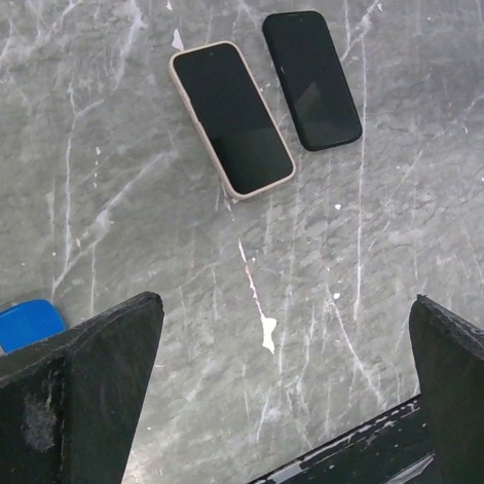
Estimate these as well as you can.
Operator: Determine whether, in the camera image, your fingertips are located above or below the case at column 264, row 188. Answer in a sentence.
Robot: The fingertips appear below the case at column 264, row 188 in the camera image.
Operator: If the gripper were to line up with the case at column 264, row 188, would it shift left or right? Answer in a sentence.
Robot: In this image, the case sits on the gripper's left.
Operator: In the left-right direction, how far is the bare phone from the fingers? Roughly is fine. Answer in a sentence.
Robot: The left/right gap between the gripper fingers and the bare phone measures 14 millimetres to the right.
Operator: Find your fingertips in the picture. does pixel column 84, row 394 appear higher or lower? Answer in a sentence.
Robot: In the picture, pixel column 84, row 394 appears lower than the fingertips.
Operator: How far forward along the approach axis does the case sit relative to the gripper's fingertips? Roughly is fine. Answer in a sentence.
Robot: Projected onto the approach axis, the distance from the fingertips to the case comes to 242 millimetres.
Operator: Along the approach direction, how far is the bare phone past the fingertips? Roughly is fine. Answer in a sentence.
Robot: Measured along the approach axis, the fingertips are short of the bare phone by 377 millimetres.
